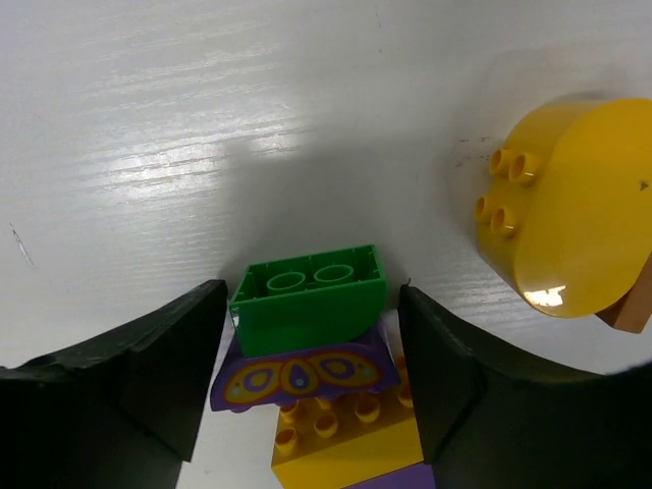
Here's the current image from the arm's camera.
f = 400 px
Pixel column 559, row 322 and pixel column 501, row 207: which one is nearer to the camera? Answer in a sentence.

Between pixel column 559, row 322 and pixel column 501, row 207, the lens is nearest to pixel column 501, row 207.

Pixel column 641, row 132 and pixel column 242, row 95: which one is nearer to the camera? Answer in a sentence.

Between pixel column 641, row 132 and pixel column 242, row 95, the lens is nearest to pixel column 641, row 132.

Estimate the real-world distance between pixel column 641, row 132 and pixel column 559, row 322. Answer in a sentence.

Between pixel column 641, row 132 and pixel column 559, row 322, the distance is 3.1 inches.

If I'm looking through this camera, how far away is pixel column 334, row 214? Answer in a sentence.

Measured from the camera, pixel column 334, row 214 is 5.6 inches away.

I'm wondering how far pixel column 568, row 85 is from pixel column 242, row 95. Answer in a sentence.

The estimated distance from pixel column 568, row 85 to pixel column 242, row 95 is 4.2 inches.

